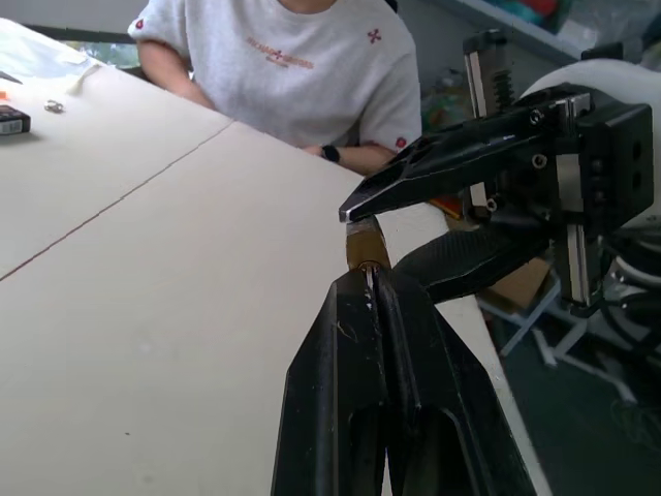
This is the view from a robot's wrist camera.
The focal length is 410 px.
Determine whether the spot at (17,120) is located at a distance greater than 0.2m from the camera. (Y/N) Y
